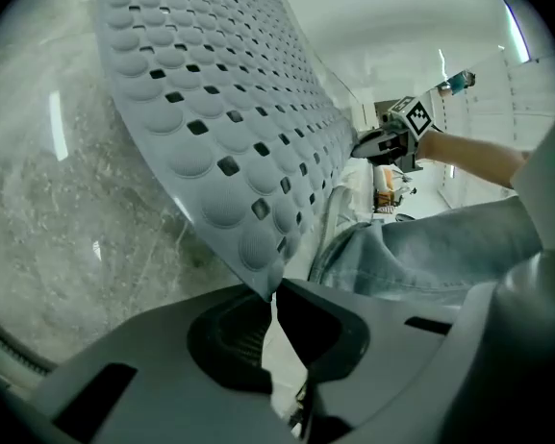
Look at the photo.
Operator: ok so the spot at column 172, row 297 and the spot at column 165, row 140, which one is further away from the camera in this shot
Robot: the spot at column 172, row 297
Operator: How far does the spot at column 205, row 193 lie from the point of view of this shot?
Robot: I'd estimate 81 mm.
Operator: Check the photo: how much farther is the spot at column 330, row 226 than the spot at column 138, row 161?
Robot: Approximately 234 mm.
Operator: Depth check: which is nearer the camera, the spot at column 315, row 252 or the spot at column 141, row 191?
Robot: That would be the spot at column 141, row 191.
